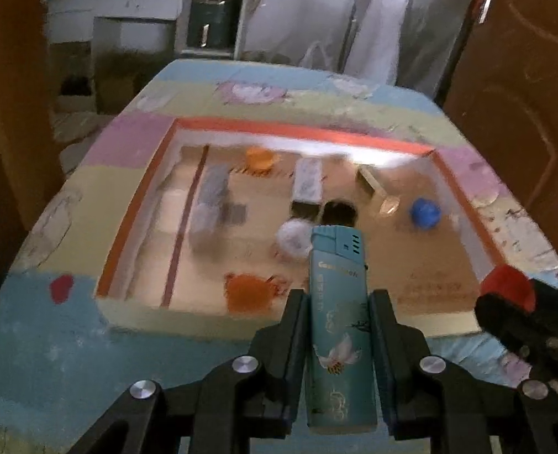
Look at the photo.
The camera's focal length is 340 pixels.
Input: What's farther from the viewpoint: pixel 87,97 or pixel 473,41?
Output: Pixel 87,97.
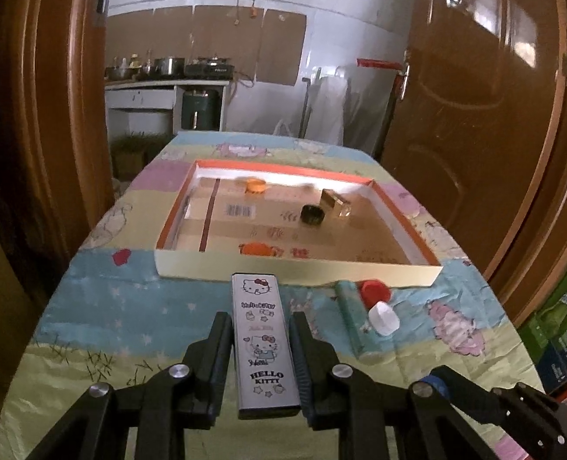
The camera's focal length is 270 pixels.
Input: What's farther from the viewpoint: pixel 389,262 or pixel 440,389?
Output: Pixel 389,262.
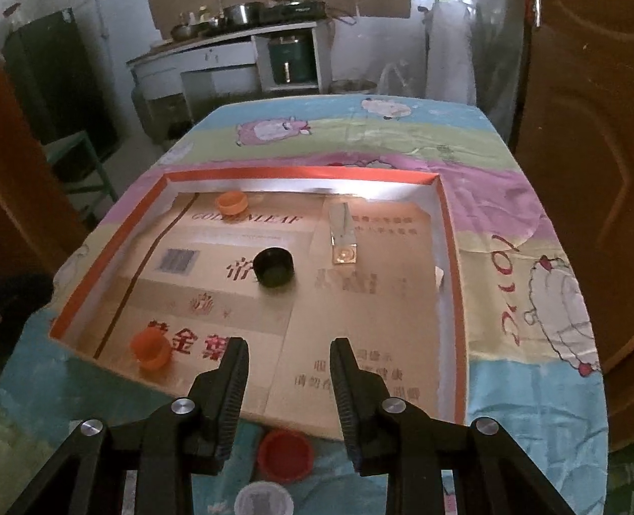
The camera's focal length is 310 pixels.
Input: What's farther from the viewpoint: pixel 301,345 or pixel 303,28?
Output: Pixel 303,28.
